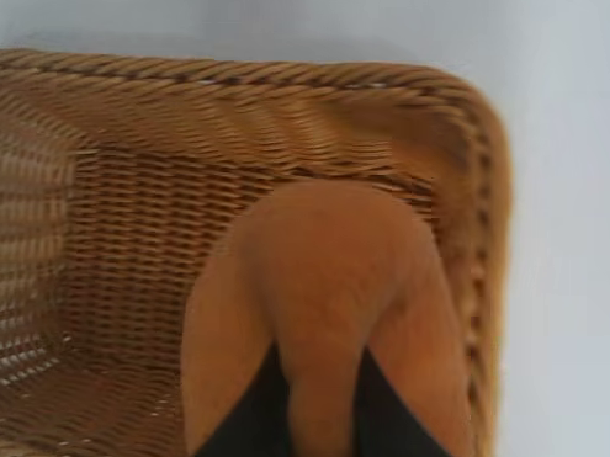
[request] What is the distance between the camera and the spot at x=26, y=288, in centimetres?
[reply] 35.7 cm or so.
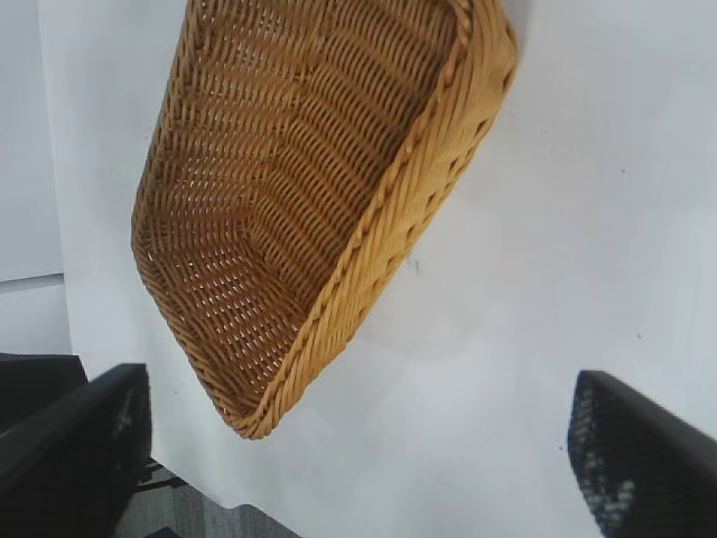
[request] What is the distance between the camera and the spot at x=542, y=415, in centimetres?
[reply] 28.9 cm or so.
